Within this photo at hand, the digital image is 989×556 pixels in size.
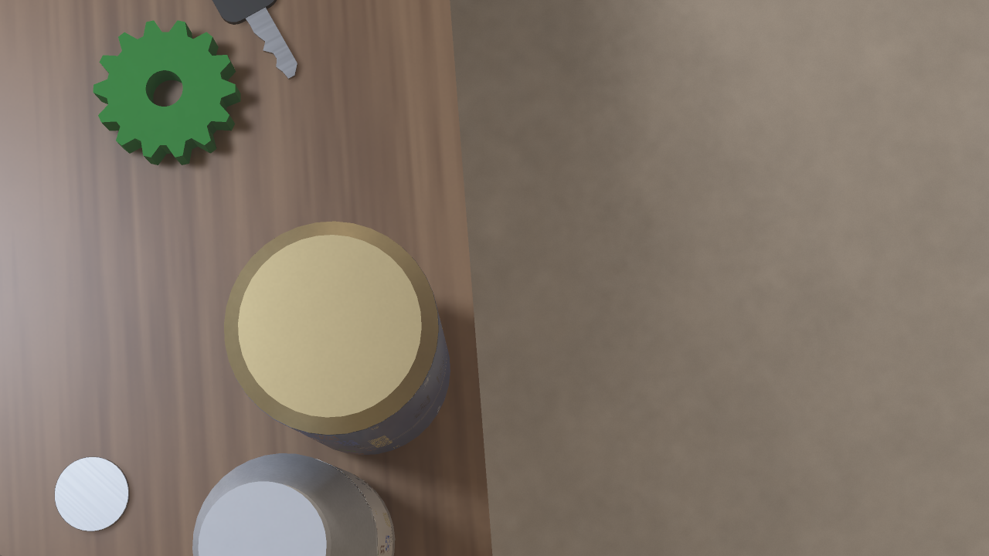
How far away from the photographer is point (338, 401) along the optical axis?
468 millimetres

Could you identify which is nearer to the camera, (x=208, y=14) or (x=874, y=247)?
(x=208, y=14)

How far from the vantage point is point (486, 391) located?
1411mm

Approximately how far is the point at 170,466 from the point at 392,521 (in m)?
0.071

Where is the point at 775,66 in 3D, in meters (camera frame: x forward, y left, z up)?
(1.443, -0.211, 0.159)

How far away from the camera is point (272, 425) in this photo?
0.601 m

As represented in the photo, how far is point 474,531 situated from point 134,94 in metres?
0.173

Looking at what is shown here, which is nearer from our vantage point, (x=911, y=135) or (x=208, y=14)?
(x=208, y=14)

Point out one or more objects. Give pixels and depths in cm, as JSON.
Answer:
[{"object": "gear", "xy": [157, 68], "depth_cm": 60.3}]

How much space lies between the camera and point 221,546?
0.449 m

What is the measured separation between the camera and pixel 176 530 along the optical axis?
0.597m

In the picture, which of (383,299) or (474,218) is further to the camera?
(474,218)

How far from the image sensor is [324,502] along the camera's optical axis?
47.5 cm

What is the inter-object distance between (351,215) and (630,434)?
0.821m

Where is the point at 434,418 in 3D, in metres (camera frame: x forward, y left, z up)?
(0.596, 0.019, -0.044)

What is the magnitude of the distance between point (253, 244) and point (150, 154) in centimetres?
4.3

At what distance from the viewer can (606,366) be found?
141.4cm

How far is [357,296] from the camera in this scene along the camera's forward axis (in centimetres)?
47.1
